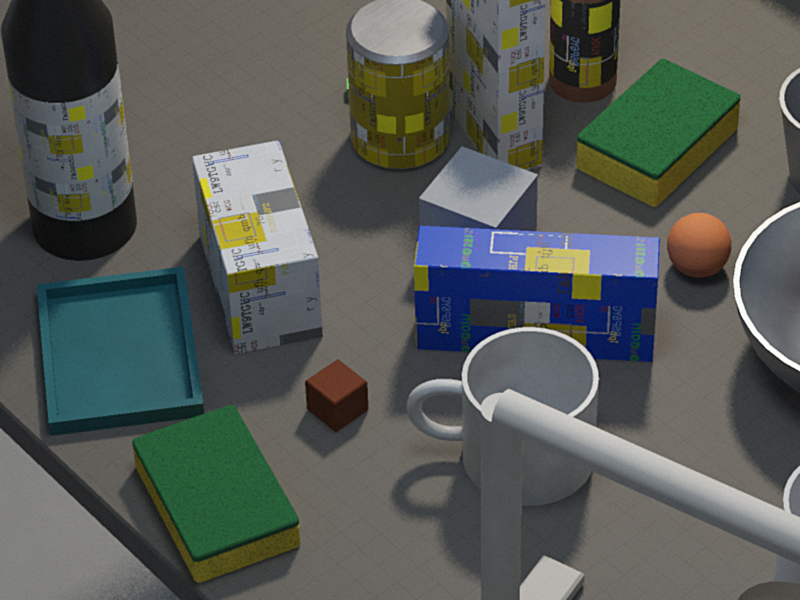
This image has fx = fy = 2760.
camera range to the can	6.5 feet
